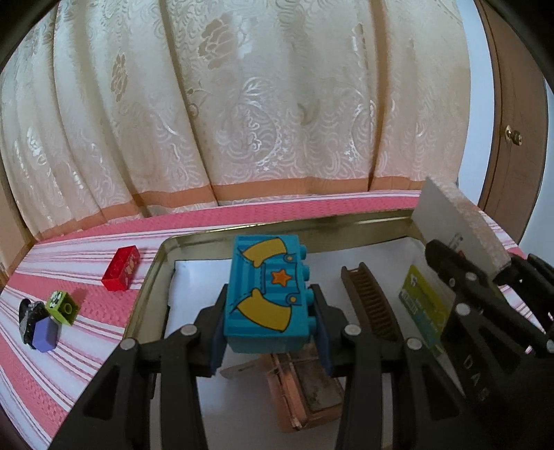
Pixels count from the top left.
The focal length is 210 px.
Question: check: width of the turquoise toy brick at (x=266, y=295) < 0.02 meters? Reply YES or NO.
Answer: NO

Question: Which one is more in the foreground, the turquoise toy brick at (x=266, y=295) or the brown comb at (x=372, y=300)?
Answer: the turquoise toy brick

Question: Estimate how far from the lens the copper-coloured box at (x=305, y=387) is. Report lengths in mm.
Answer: approx. 92 millimeters

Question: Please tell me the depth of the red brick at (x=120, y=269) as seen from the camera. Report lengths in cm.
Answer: approx. 20.6 centimeters

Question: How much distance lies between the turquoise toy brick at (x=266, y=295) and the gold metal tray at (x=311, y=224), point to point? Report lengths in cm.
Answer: approx. 12.3 centimeters

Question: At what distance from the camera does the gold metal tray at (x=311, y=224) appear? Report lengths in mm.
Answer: approx. 206 millimeters

